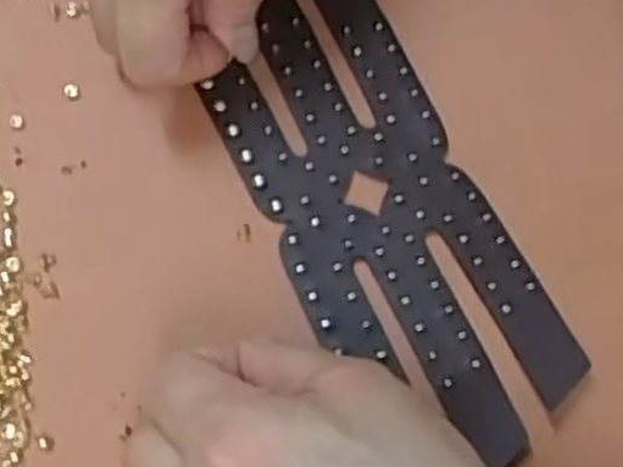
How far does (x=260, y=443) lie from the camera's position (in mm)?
232

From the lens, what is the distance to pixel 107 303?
30.8 cm

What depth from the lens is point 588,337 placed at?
0.30 m

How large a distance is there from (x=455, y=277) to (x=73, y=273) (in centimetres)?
12.2

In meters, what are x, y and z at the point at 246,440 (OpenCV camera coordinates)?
(-0.016, 0.050, 0.232)

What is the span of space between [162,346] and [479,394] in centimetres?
9.9

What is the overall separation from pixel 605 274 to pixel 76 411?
170mm

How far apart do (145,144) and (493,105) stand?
11.5 cm

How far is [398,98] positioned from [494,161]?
0.130 ft

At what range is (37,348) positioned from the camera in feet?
0.99

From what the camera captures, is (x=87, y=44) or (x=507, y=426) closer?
(x=507, y=426)

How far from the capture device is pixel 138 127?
326 mm

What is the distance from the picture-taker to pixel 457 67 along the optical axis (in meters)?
0.33

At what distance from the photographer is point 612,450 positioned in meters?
0.30

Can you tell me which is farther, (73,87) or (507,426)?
(73,87)

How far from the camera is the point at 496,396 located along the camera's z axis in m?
0.30

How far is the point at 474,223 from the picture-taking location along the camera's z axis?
1.036ft

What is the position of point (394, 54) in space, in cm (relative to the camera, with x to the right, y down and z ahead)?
(2.8, -6.1, 33.4)

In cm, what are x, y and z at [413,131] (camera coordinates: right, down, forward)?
(3.4, -3.4, 32.7)

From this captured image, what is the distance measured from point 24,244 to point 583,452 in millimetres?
187
